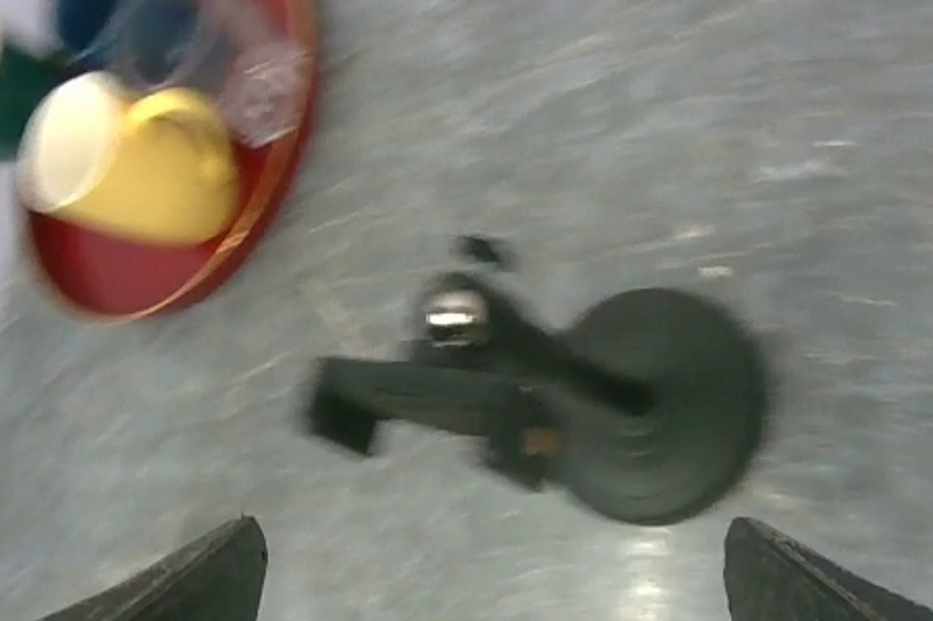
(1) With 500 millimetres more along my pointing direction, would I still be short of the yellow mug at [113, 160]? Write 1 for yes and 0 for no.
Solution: 0
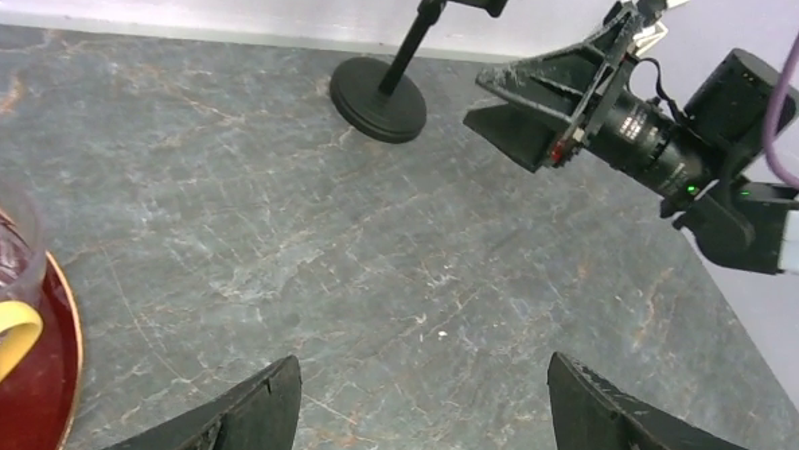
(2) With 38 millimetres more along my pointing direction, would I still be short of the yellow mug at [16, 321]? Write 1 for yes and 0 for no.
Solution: 1
